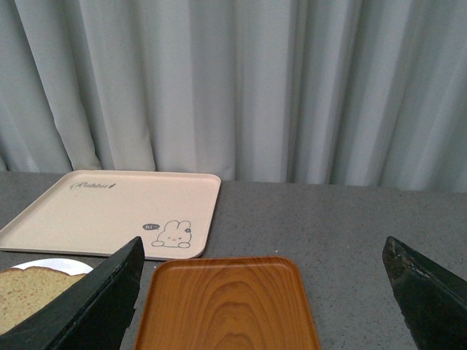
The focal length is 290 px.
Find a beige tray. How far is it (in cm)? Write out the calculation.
Pixel: (96, 209)
Endpoints: (25, 210), (211, 218)
Size in the image = √((211 − 25)² + (218 − 210)²) = 186 px
True size ≈ 37.8 cm
Distance from the camera = focal length × true size ÷ size in the image = 290 × 37.8 ÷ 186 = 58.9 cm
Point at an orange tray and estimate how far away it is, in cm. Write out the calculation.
Pixel: (232, 302)
Endpoints: (146, 303), (307, 303)
Size in the image = 307 − 146 = 161 px
True size ≈ 22.1 cm
Distance from the camera = focal length × true size ÷ size in the image = 290 × 22.1 ÷ 161 = 39.8 cm
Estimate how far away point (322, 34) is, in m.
0.55
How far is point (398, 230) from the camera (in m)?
0.53
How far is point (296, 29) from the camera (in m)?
0.53
